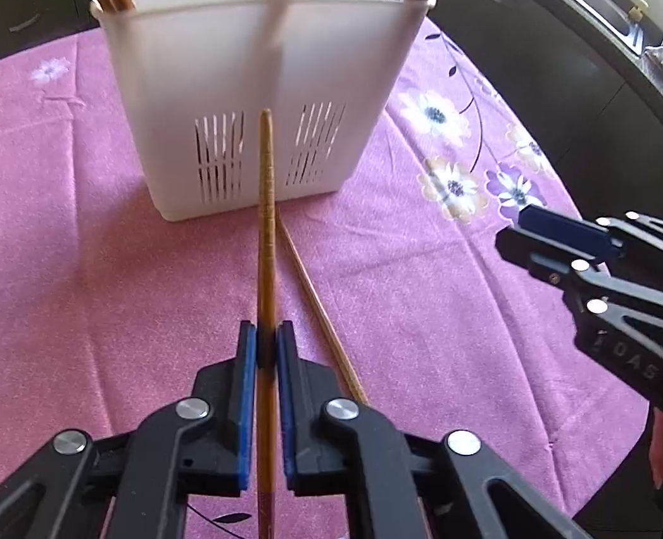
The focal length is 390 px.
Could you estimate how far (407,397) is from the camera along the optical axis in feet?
0.762

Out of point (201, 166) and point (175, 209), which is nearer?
point (201, 166)

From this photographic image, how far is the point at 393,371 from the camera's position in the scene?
0.237 m

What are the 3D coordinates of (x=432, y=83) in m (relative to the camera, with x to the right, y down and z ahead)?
(0.111, -0.188, 0.363)

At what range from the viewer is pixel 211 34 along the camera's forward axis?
0.119 m

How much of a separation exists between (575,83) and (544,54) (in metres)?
0.078

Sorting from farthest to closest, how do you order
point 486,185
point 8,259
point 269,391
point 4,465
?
point 486,185, point 8,259, point 4,465, point 269,391

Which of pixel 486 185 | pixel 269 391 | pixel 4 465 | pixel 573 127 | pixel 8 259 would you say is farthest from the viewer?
pixel 573 127

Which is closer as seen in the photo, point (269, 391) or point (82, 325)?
point (269, 391)

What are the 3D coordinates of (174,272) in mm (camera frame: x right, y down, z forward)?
(-97, 2, 227)

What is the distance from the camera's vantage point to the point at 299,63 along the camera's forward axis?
0.149 meters

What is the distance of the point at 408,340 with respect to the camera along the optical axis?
0.810ft

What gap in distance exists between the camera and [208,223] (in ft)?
0.805

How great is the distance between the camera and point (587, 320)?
124 mm

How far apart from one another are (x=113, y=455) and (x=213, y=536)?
0.506ft

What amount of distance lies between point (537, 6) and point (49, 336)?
808mm

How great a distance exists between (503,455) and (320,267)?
7.32 inches

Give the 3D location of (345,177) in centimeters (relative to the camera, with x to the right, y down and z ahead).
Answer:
(1.0, -6.2, 26.0)

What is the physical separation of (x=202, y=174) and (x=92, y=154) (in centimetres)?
12.1

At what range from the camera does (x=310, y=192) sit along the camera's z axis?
26.3 cm

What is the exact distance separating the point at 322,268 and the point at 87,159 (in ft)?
0.633

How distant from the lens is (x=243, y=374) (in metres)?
0.093

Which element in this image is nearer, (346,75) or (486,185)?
(346,75)
